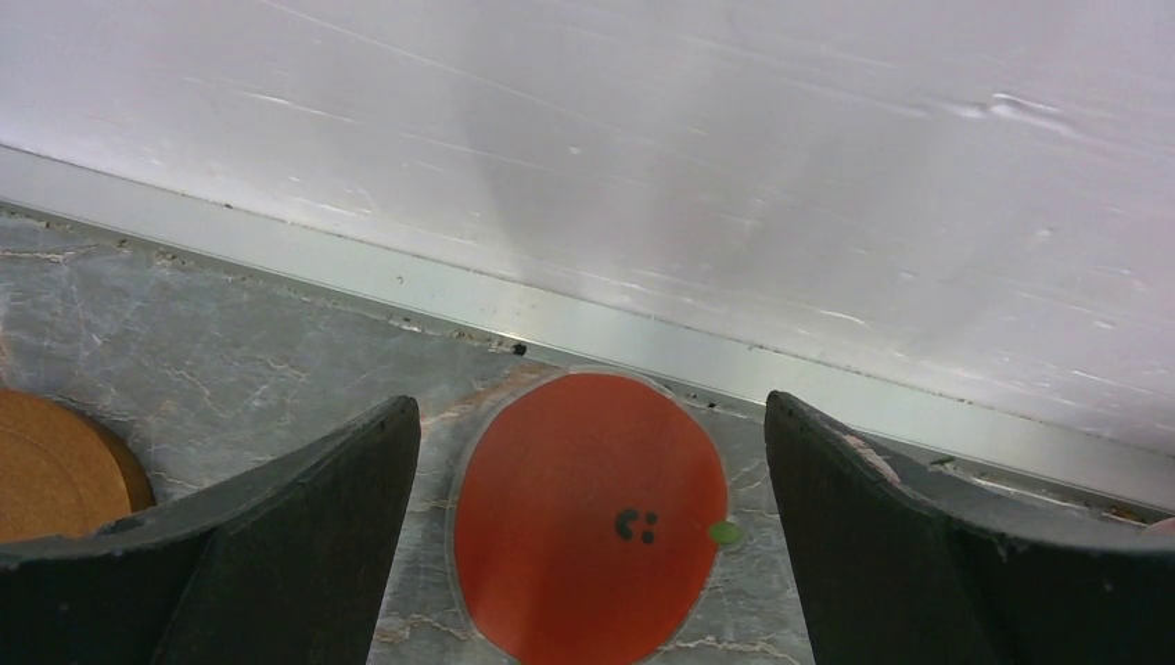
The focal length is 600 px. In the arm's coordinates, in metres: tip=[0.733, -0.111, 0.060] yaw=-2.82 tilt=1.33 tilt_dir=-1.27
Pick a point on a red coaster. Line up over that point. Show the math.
Red coaster: at (593, 484)
Spot straight below the gripper: (581, 446)
Gap right in the picture: about 0.003 m
Gap up in the picture: about -0.012 m
Picture right, in the arm's axes = (cos(yaw), sin(yaw)) = (cos(-2.82), sin(-2.82)) = (-0.949, -0.316)
Picture up, in the arm's axes = (-sin(yaw), cos(yaw)) = (0.316, -0.949)
Move = gap right * picture right + gap up * picture up = 0.003 * (-0.949, -0.316) + (-0.012) * (0.316, -0.949) = (-0.007, 0.010) m
New position = tip + move = (0.733, -0.111) + (-0.007, 0.010) = (0.726, -0.101) m
Length of the move = sqrt((-0.007)^2 + 0.010^2) = 0.012 m
Lined up before the move (within 0.02 m)? 0.012 < 0.02, so yes
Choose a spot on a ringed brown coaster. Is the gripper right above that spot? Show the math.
Ringed brown coaster: at (75, 485)
Spot straight below the gripper: (581, 446)
Gap right in the picture: about -0.135 m
Gap up in the picture: about -0.014 m
Picture right, in the arm's axes = (cos(yaw), sin(yaw)) = (cos(-2.82), sin(-2.82)) = (-0.949, -0.316)
Picture up, in the arm's axes = (-sin(yaw), cos(yaw)) = (0.316, -0.949)
Move = gap right * picture right + gap up * picture up = -0.135 * (-0.949, -0.316) + (-0.014) * (0.316, -0.949) = (0.124, 0.056) m
New position = tip + move = (0.733, -0.111) + (0.124, 0.056) = (0.857, -0.055) m
Length of the move = sqrt(0.124^2 + 0.056^2) = 0.136 m
Lined up (within 0.02 m)? 0.136 >= 0.02, so no
